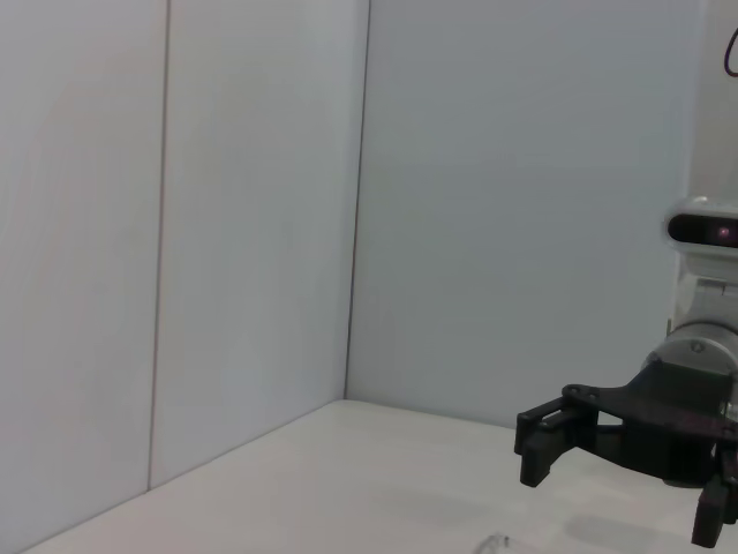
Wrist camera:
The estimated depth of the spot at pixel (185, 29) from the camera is 0.574 metres.
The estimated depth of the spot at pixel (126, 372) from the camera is 0.551 metres.
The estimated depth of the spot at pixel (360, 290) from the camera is 0.933 metres.
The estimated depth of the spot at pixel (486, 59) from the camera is 0.853 metres.
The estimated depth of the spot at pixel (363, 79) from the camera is 0.922 metres.
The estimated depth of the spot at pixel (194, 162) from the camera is 0.602 metres.
